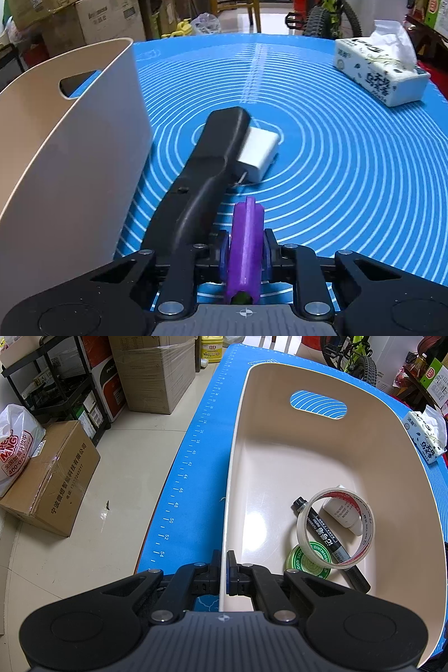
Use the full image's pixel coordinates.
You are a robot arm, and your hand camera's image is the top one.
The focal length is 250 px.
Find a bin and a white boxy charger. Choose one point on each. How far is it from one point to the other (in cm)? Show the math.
Bin: at (64, 158), depth ≈ 10.7 cm
White boxy charger: at (259, 153), depth ≈ 21.1 cm
Difference across the image ≈ 10.8 cm
Depth difference = 21.1 - 10.7 = 10.4 cm
Total distance = √(difference across the image² + depth difference²) = √(10.8² + 10.4²) = 15.0 cm
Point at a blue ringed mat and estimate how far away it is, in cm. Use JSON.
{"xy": [363, 178], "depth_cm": 21.6}
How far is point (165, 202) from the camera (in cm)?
17.9
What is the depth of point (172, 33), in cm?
118.7
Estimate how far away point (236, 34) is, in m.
0.471
